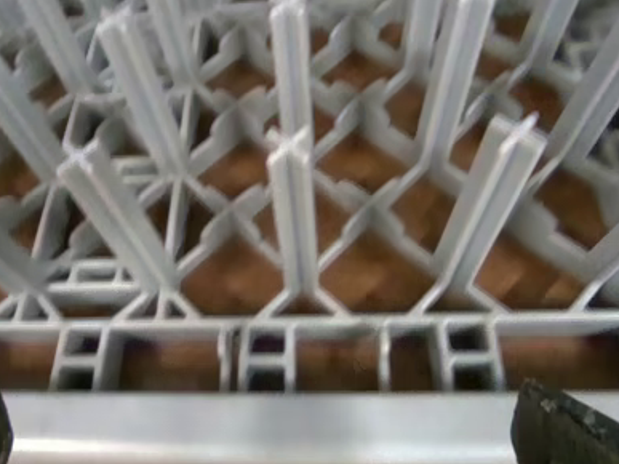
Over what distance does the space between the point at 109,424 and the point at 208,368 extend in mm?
45

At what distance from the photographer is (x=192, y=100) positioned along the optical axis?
241mm

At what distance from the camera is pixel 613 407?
0.499 feet

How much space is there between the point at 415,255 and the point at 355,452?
76 mm

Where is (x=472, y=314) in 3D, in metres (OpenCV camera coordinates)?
(0.054, 0.028, 0.180)

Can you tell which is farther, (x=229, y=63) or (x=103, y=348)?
(x=229, y=63)

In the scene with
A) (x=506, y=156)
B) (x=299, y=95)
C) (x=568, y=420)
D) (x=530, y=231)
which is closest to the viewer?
(x=568, y=420)

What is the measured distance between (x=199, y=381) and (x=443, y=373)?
86 millimetres

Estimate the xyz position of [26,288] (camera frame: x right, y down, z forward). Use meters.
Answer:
(-0.106, 0.021, 0.185)

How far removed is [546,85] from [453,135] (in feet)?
0.250

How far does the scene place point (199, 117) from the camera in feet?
0.807

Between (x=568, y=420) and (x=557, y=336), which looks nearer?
(x=568, y=420)

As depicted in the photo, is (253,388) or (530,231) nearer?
(253,388)

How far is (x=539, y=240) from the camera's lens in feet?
0.653

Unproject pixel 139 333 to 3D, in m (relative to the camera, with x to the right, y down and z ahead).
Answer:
(-0.062, 0.037, 0.186)

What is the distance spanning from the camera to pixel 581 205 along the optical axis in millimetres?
217

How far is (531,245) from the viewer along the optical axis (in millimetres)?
205

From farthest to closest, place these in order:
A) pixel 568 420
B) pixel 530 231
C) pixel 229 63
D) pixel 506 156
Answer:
pixel 229 63, pixel 530 231, pixel 506 156, pixel 568 420

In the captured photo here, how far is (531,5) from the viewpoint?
0.879 ft

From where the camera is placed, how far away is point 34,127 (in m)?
0.189

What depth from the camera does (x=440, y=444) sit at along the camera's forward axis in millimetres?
149

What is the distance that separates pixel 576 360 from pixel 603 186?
0.228 ft

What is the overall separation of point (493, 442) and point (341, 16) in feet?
0.675
